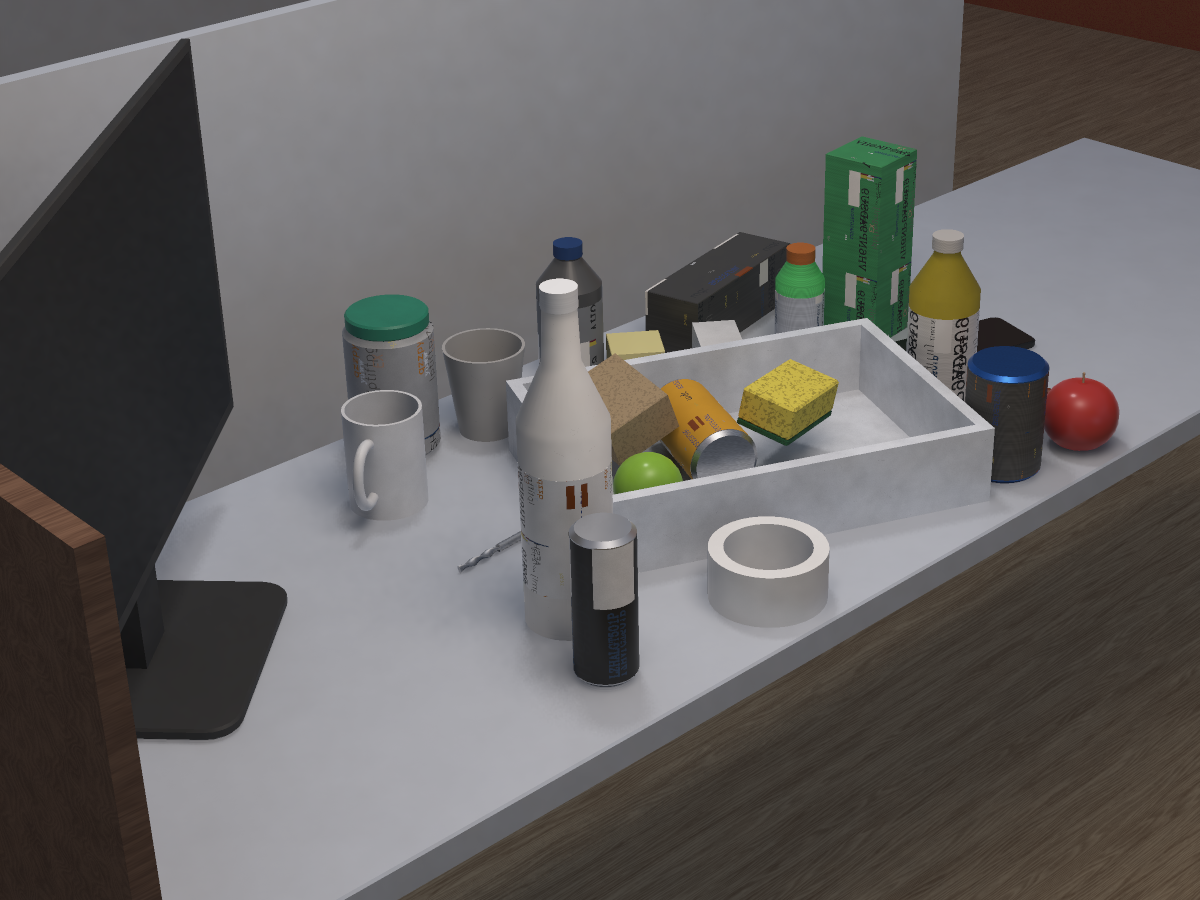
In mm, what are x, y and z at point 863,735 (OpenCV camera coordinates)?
(335, 363, 2615)

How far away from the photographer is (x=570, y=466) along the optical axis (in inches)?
63.77

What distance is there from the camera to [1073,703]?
8.748ft

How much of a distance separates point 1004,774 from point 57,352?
1503 millimetres

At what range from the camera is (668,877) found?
2.380 meters

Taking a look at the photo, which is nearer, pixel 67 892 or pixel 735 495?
pixel 67 892

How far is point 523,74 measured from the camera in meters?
2.326

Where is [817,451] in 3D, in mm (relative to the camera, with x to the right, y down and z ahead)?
(208, 1, 1971)

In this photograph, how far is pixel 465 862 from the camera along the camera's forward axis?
241.2cm

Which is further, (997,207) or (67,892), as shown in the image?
(997,207)

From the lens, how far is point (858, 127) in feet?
9.078

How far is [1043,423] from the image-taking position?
190.3 cm

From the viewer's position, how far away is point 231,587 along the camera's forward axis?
1.763m

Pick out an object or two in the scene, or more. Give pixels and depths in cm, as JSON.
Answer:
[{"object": "can", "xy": [604, 599], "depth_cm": 159.2}, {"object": "box", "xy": [869, 233], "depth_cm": 212.6}]

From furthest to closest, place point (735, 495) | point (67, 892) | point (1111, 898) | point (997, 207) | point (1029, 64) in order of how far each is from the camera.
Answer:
1. point (1029, 64)
2. point (997, 207)
3. point (1111, 898)
4. point (735, 495)
5. point (67, 892)

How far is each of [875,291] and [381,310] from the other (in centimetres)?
53.7

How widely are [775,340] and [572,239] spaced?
23.4 centimetres

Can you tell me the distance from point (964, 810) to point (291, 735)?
1.137 meters
